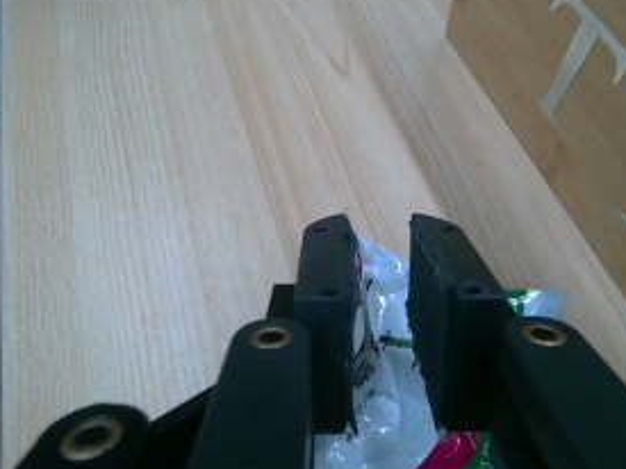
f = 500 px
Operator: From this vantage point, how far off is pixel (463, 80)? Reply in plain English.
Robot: 182 mm, roughly.
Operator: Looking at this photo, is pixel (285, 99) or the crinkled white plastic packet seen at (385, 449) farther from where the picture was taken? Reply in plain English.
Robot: Pixel (285, 99).
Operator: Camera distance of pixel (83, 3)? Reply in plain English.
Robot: I'd estimate 211 mm.
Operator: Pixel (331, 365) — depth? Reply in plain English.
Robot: I'd say 74 mm.
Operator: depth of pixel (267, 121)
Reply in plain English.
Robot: The camera is 176 mm from pixel (267, 121).
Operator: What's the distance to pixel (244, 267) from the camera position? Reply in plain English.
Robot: Roughly 149 mm.
